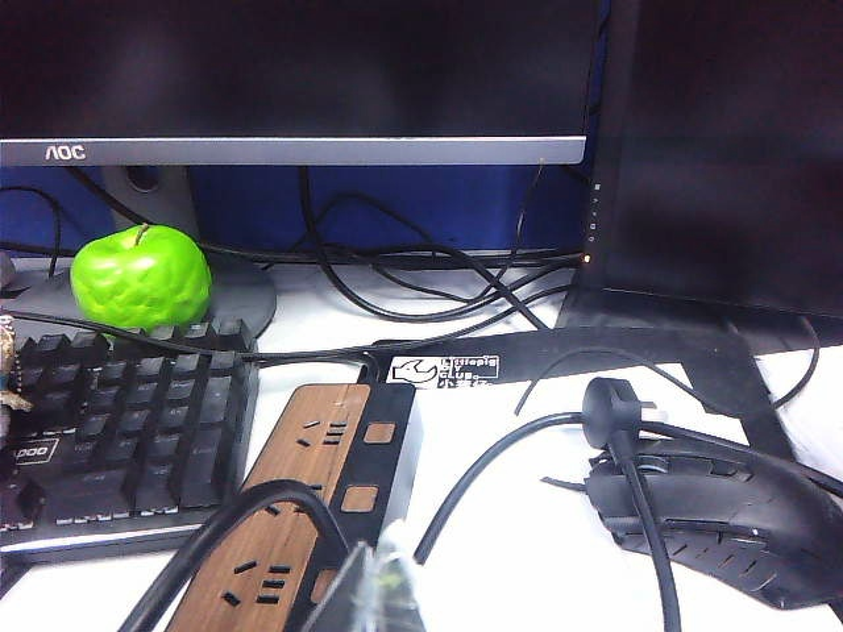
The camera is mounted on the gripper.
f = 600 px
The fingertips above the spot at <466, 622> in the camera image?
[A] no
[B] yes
B
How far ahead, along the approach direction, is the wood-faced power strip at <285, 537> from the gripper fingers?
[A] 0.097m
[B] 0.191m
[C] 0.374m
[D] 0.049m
A
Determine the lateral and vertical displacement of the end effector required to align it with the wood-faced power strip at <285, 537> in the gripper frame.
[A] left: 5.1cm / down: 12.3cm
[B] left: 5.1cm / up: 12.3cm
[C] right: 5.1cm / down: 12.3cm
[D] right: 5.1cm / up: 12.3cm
A
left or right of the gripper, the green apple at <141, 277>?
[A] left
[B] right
A
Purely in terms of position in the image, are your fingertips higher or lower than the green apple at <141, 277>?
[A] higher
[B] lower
B
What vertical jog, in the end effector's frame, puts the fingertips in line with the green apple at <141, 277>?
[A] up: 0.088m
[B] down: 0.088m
B
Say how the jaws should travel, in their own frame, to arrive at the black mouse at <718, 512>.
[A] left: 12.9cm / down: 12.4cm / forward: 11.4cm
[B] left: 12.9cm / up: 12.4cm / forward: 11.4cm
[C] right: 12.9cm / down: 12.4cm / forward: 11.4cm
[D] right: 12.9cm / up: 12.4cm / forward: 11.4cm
C
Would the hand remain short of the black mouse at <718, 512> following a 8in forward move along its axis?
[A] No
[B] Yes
A
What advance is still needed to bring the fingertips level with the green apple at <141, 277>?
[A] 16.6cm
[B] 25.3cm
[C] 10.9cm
B
